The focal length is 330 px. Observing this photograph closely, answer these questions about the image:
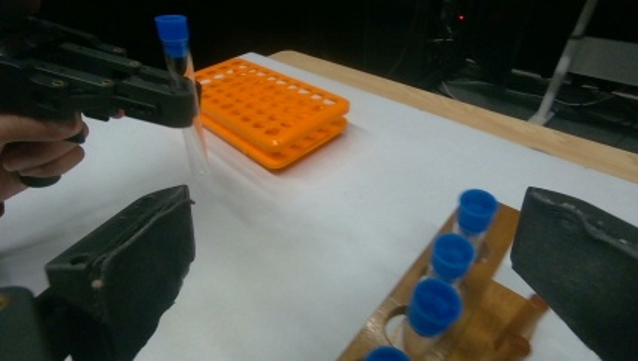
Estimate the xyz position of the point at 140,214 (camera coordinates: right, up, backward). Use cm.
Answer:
(-3.8, -0.7, -7.0)

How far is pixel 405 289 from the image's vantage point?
0.16 metres

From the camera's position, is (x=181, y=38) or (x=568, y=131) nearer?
(x=181, y=38)

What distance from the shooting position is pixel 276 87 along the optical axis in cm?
43.1

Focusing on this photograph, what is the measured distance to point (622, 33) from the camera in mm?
1312

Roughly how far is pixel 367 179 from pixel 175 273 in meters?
0.29

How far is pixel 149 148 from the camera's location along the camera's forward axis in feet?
1.39

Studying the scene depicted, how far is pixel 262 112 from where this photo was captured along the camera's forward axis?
0.39m

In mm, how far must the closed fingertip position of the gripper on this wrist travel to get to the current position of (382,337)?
70

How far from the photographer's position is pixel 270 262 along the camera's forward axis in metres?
0.28

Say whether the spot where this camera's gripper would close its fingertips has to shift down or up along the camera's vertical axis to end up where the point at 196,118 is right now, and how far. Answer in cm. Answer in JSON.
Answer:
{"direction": "up", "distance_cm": 4.8}

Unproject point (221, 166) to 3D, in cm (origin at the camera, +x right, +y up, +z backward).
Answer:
(-11.3, 1.8, -38.5)

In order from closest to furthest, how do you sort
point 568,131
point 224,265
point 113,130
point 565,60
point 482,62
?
point 224,265
point 113,130
point 565,60
point 568,131
point 482,62

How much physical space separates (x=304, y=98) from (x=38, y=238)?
0.31 meters

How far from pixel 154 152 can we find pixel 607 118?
1921mm

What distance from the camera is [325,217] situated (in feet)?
1.03

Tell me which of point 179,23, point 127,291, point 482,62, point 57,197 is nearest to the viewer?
point 127,291

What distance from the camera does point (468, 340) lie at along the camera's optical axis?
0.675 ft

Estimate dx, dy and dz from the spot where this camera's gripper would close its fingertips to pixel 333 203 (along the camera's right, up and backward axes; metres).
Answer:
(0.007, -0.014, -0.216)

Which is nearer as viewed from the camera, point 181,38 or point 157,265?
point 157,265

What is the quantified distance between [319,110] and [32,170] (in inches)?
10.62

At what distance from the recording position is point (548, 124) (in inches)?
59.43

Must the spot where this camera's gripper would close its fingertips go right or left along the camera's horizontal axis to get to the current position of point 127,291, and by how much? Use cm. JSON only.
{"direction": "left", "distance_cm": 4.5}

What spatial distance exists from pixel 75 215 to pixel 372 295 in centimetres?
30.7

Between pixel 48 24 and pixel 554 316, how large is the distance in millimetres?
389

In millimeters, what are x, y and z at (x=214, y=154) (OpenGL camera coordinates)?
(-127, 34, -403)

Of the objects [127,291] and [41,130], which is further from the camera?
[41,130]
